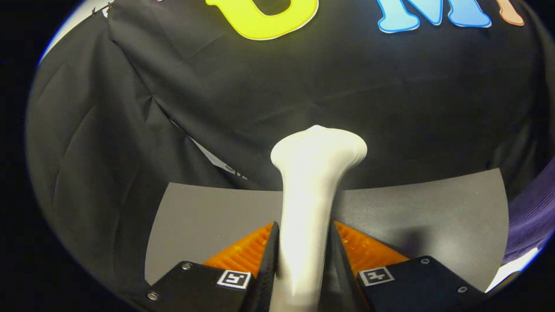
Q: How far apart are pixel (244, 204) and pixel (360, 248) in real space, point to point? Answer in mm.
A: Estimated: 167 mm.
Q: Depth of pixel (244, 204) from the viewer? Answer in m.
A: 0.235 m or so.
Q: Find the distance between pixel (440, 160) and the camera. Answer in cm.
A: It's roughly 53.5 cm from the lens.
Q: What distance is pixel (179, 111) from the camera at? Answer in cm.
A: Its depth is about 70.0 cm.
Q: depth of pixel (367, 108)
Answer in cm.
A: Its depth is about 51.5 cm.
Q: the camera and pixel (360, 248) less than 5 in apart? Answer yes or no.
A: yes
